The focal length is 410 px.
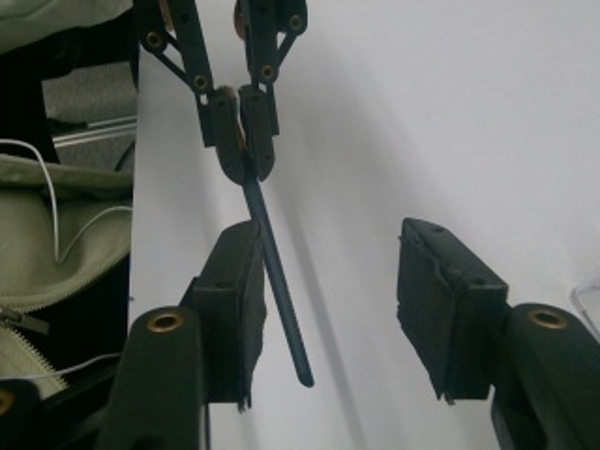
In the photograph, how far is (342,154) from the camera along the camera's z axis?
28.9cm

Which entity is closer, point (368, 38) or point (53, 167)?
point (53, 167)

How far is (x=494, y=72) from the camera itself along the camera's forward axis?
13.09 inches

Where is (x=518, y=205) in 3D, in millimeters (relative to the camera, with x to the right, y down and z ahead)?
(137, -12, 256)

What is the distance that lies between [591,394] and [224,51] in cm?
37.9

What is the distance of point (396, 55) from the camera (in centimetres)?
35.3

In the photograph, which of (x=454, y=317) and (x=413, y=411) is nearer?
(x=454, y=317)

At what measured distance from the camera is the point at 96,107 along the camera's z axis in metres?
1.391

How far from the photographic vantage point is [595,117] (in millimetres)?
297

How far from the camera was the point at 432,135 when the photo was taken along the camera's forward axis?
29.5 cm

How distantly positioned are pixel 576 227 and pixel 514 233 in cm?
3.7

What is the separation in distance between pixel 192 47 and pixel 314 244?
131mm

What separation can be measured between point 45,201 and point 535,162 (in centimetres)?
36.0

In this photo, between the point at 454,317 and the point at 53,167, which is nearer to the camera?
the point at 454,317

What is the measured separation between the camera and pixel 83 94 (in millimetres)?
1435

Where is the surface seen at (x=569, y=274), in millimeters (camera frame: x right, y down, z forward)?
(150, 28, 227)

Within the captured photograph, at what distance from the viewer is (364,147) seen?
0.959 ft
